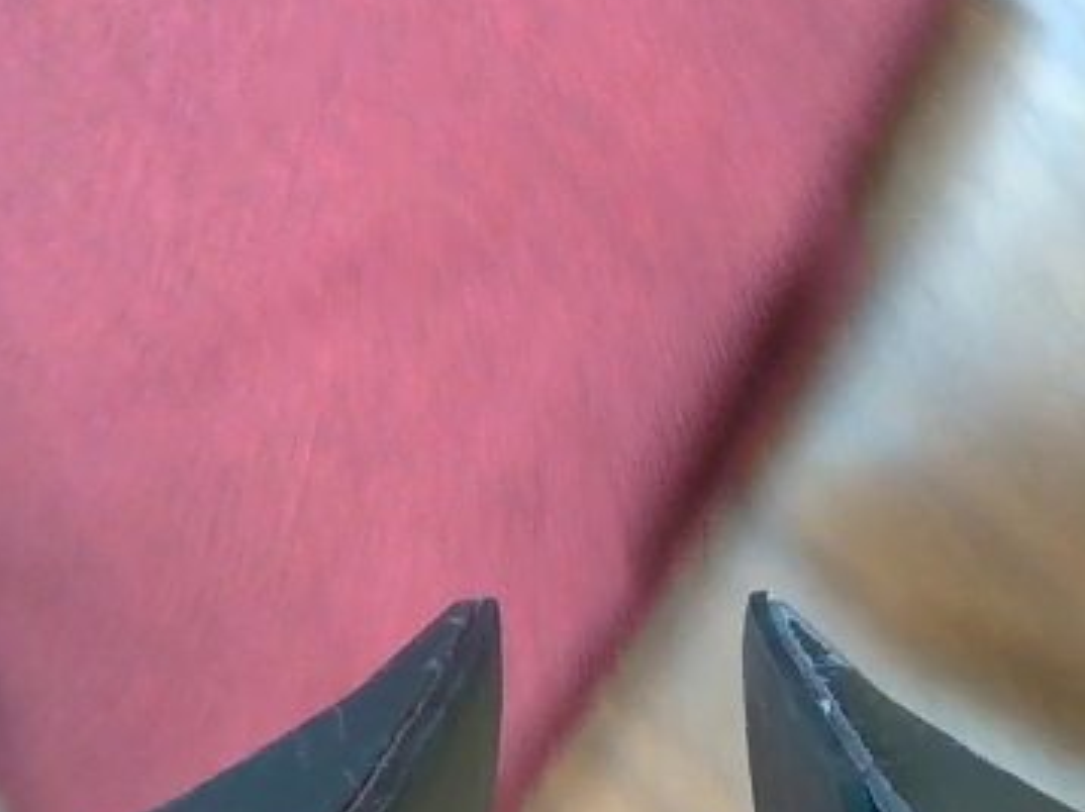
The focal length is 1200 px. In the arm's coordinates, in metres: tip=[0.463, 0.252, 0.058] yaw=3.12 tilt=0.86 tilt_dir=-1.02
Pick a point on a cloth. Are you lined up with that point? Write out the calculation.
Cloth: pixel (347, 128)
Going straight down, the gripper lands at: (754, 557)
Gap right in the image ≈ -0.078 m
Gap up in the image ≈ 0.066 m
Image right, in the arm's axes = (cos(yaw), sin(yaw)) = (cos(3.12), sin(3.12)) = (-1.000, 0.022)
Image up, in the arm's axes = (-sin(yaw), cos(yaw)) = (-0.022, -1.000)
Move = gap right × image right + gap up × image up = -0.078 × (-1.000, 0.022) + 0.066 × (-0.022, -1.000) = (0.077, -0.068) m
Target = tip + move = (0.463, 0.252) + (0.077, -0.068) = (0.540, 0.184) m
Distance to move = √(0.077² + (-0.068)²) = 0.103 m
Lined up (within 0.02 m)? 0.103 ≥ 0.02, so no
